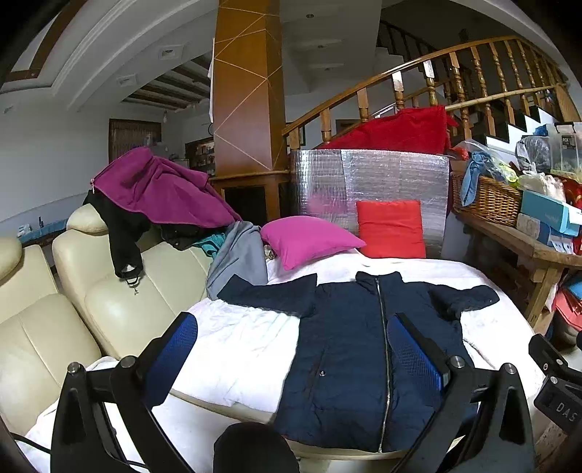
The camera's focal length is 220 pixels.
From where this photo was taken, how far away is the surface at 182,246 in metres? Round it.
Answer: roughly 0.84 meters
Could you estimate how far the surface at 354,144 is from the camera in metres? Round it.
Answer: roughly 1.25 meters
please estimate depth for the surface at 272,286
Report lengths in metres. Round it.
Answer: roughly 0.82 meters
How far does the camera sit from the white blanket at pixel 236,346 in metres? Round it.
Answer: roughly 0.58 meters
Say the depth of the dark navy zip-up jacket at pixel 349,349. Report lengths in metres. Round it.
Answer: roughly 0.51 meters
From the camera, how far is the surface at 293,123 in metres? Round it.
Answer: roughly 1.34 meters
